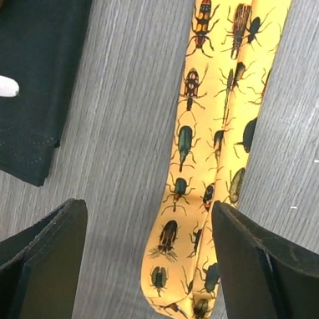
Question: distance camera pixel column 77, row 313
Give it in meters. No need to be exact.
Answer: about 0.27 m

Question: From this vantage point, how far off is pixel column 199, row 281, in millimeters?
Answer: about 212 mm

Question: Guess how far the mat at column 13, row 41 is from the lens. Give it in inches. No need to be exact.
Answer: about 9 in

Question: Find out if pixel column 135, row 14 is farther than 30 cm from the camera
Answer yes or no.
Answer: no

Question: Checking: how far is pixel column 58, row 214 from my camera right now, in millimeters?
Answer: about 120 mm

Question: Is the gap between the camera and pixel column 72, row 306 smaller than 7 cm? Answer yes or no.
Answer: no

